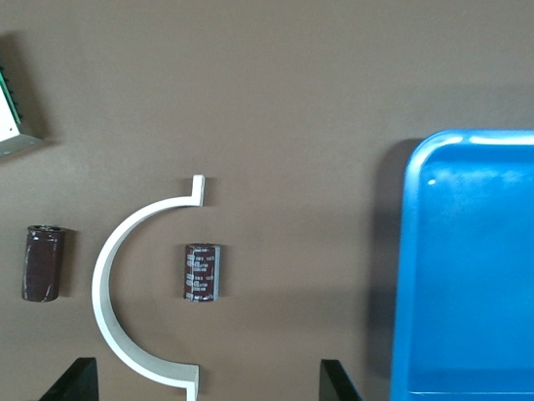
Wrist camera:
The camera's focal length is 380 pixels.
Looking at this image, is the white curved bracket at (101, 292) to the left of the gripper?
yes
Would a 10 centimeters forward shift leave the gripper's fingertips beyond the white curved bracket at (101, 292)?
no
